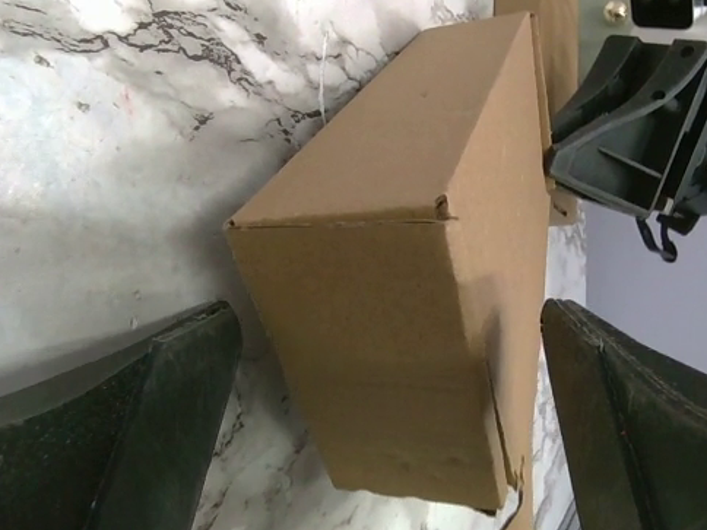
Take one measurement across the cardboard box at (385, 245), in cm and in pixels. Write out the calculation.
Physical size ~ 15.1 cm
Edges: (369, 489), (399, 55)
Size in the image = sqrt((399 - 369)**2 + (489 - 55)**2) = 435 px
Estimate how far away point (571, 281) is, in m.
0.623
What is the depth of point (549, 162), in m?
0.277
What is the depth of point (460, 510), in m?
0.314
